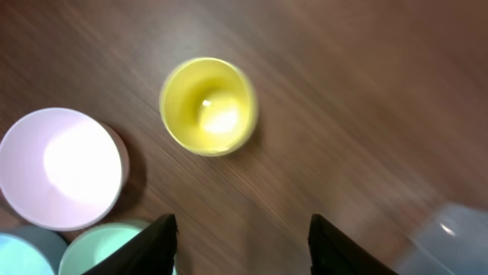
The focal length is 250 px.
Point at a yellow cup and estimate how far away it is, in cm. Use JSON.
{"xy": [207, 99], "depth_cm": 28.9}
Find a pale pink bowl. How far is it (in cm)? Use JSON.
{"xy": [65, 157], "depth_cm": 28.4}
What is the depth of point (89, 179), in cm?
28.7
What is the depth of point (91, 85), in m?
0.28
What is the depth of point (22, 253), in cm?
25.0
